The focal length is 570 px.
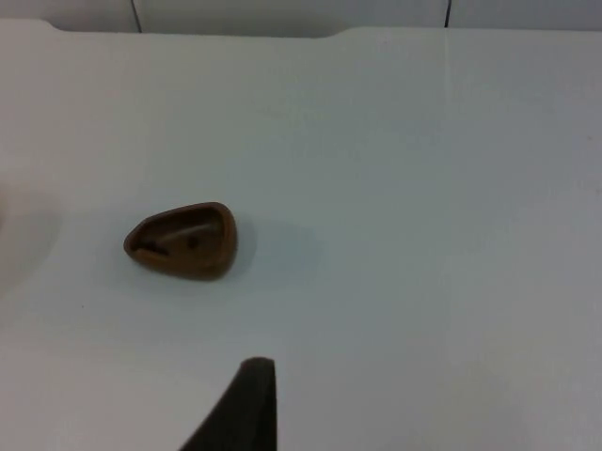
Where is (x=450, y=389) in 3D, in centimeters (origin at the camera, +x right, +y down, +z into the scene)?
(10.6, 10.4, 40.7)

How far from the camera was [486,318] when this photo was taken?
443 mm

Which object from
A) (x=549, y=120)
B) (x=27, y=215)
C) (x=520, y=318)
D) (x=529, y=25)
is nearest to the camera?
(x=520, y=318)

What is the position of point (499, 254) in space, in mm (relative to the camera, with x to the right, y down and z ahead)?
(167, 10, 483)

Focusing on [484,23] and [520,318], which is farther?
[484,23]

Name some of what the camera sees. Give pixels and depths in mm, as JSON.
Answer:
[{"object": "small brown teardrop-shaped cup", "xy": [183, 241], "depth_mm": 499}]

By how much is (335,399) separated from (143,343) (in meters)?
0.154

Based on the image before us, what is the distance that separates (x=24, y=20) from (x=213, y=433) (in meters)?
0.838

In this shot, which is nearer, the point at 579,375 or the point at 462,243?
the point at 579,375

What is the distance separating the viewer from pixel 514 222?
1.658ft

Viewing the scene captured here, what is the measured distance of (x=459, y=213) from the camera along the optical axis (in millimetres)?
515

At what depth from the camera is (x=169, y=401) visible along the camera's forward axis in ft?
1.349

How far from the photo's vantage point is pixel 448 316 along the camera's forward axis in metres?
0.446

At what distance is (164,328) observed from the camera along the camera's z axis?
0.451 meters

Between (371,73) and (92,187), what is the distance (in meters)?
0.331

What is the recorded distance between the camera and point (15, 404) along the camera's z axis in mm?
416

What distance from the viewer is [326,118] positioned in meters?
0.611

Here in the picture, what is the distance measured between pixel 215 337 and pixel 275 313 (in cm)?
5.0
